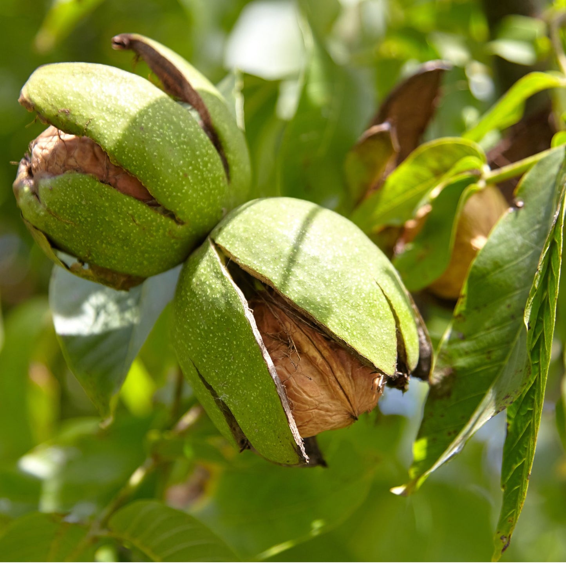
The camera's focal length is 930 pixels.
The true width of the green walnut husk located at (292, 327) is 47 mm.
As far as I can tell, the green walnut husk located at (292, 327) is 182 mm from the camera.
